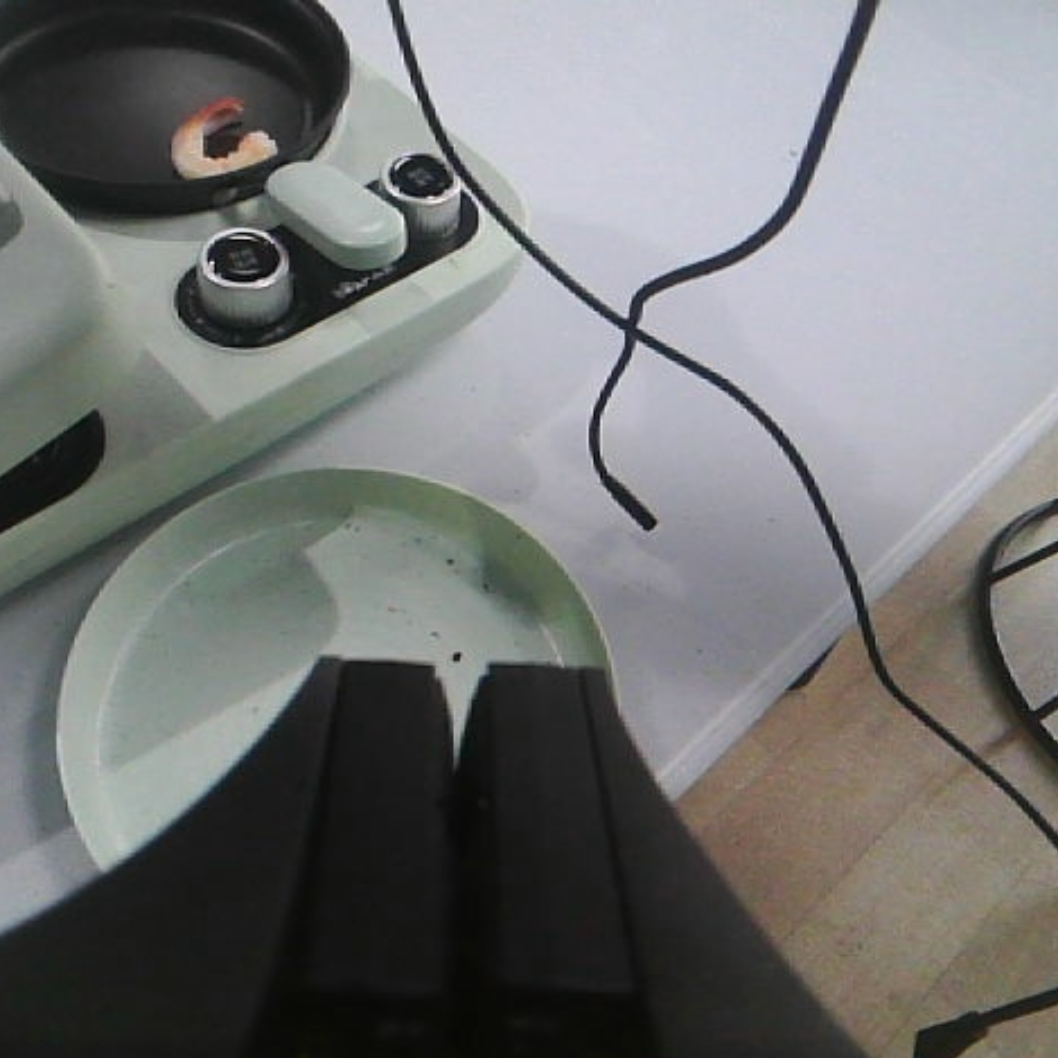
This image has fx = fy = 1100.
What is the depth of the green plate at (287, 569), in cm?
38.3
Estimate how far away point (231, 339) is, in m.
0.402
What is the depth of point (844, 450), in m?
0.490
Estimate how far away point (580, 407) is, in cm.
48.7
